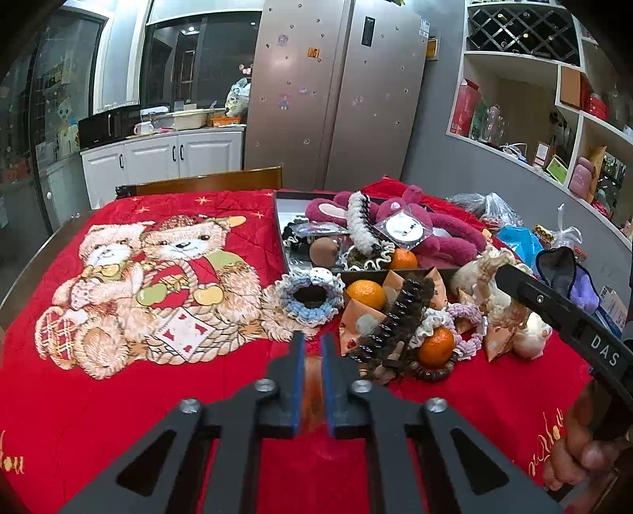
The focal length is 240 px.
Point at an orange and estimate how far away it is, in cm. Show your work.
Position in the image: (366, 291)
Endpoints: (350, 283), (385, 301)
Size in pixels = sqrt((385 - 350)**2 + (301 - 283)**2) = 39 px
Physical size ~ 3.9 cm
Distance = focal length * physical size / size in pixels = 240 * 3.9 / 39 = 24.0 cm
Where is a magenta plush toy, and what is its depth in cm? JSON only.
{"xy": [455, 243], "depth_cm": 32.8}
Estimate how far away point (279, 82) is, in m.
0.886
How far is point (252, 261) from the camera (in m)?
0.293
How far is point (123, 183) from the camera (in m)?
1.298
